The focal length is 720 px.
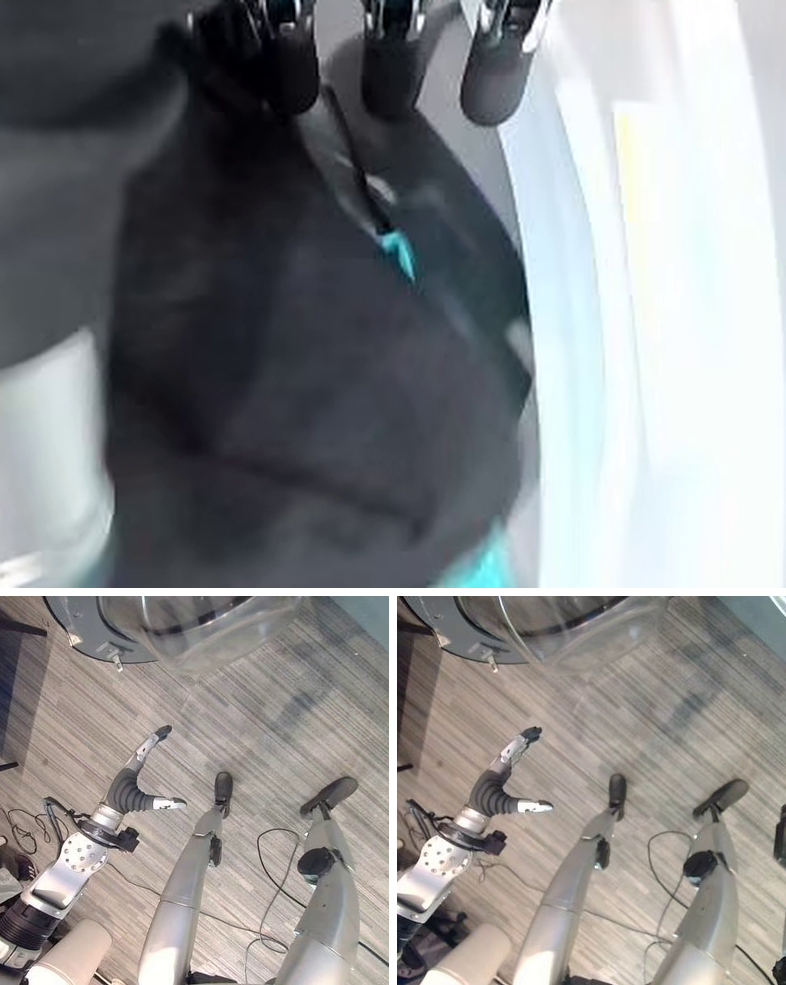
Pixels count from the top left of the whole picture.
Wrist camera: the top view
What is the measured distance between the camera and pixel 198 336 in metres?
0.155

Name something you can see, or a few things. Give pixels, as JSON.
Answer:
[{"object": "black cloth", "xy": [305, 462]}]

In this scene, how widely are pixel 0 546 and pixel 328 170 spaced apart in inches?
4.98

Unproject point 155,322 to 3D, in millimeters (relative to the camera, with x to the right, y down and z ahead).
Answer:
(-52, 6, 153)

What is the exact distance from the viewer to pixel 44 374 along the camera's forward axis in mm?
70

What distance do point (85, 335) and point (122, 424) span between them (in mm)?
83

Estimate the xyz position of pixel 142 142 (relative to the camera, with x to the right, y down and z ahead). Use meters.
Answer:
(-0.021, -0.013, 0.060)

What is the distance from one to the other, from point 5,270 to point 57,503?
0.037 meters

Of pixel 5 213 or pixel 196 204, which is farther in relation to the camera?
pixel 196 204

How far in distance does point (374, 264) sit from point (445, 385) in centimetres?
3.4

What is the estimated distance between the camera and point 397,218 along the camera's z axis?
20.2 centimetres

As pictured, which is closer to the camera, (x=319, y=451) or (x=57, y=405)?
(x=57, y=405)

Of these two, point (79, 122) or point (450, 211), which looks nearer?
point (79, 122)

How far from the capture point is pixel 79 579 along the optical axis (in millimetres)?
98

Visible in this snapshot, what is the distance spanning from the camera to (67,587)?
0.315ft

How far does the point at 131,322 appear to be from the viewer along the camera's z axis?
15.1 centimetres

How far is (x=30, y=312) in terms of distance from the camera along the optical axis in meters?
0.064

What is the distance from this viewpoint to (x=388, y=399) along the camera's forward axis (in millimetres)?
167
